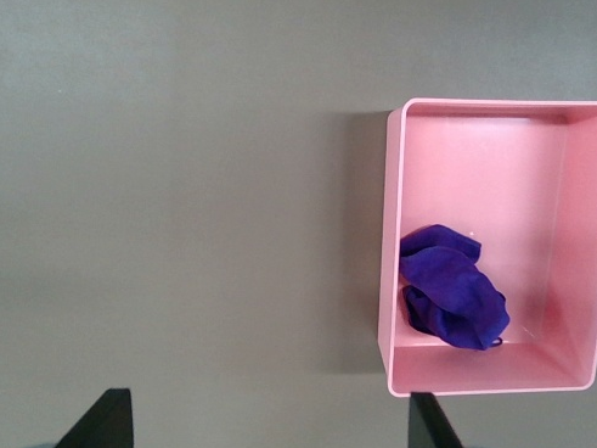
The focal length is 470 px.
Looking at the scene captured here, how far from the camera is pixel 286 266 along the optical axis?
1.906ft

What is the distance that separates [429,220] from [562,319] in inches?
8.16

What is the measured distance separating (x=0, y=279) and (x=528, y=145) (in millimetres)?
657

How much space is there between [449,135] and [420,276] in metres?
0.171

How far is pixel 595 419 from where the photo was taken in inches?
25.63

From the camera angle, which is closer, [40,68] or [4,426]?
[40,68]

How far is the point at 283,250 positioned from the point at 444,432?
461 millimetres

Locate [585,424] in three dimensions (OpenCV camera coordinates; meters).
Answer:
(0.409, 0.285, 0.652)

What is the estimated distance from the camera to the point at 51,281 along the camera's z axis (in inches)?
22.51

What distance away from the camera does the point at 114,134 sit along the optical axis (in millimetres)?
538

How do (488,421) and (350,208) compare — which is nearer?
(350,208)

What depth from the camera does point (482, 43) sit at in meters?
0.535

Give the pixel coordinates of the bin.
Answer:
(387, 240)

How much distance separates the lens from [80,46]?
51.7 centimetres

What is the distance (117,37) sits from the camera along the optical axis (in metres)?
0.516

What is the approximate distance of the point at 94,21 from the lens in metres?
0.512

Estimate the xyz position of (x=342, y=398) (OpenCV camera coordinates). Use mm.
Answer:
(59, 234, 625)

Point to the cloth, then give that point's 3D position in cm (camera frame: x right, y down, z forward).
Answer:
(451, 292), at (17.9, 8.0, 54.6)

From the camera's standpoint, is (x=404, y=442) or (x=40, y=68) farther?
(x=404, y=442)
